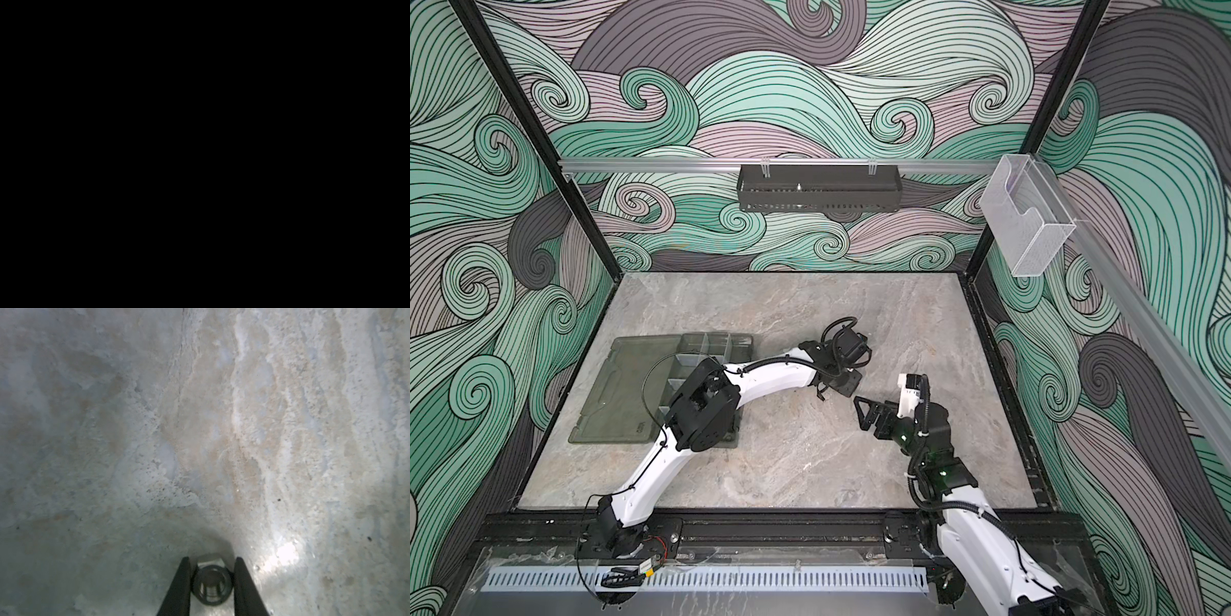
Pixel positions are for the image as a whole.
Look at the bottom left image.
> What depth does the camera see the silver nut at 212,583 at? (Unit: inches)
Roughly 3.5in from the viewpoint.
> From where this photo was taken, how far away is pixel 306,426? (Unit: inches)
It's roughly 4.0in from the lens.
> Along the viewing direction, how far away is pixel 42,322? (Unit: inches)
The depth is 4.1in.
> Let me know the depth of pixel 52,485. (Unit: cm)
It's about 10.0cm away.
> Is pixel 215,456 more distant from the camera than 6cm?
Yes
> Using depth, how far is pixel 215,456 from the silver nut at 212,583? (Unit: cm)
Straight line: 6.3cm.
